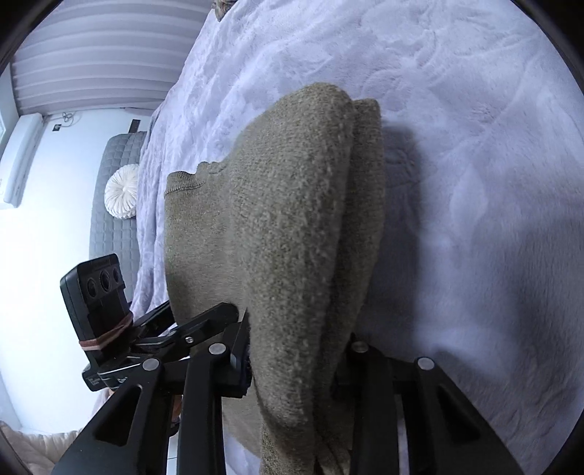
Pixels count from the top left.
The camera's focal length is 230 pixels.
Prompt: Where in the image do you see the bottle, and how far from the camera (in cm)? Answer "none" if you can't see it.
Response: none

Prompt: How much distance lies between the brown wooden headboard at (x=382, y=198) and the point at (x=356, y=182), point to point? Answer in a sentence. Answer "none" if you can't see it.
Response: none

